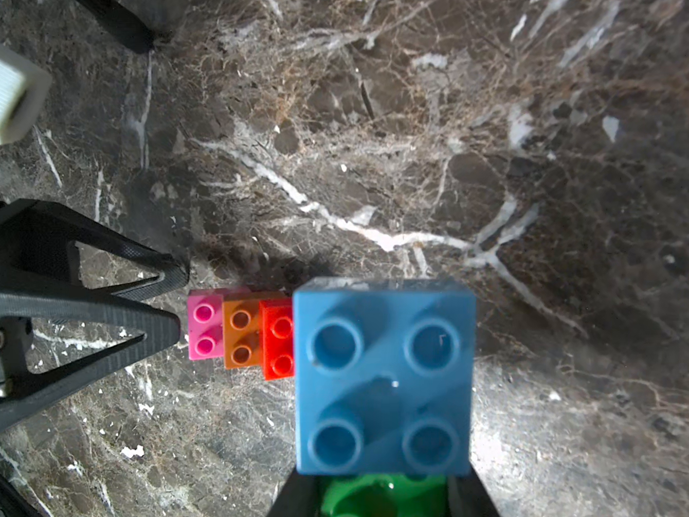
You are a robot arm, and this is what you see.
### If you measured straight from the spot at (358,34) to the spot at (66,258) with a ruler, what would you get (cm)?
19.7 centimeters

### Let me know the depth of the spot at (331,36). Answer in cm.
17.2 centimeters

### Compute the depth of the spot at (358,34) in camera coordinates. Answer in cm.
16.5 centimeters

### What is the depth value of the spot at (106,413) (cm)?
30.5 centimeters

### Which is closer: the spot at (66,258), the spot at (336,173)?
the spot at (336,173)

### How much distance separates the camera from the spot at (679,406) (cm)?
11.1 centimeters

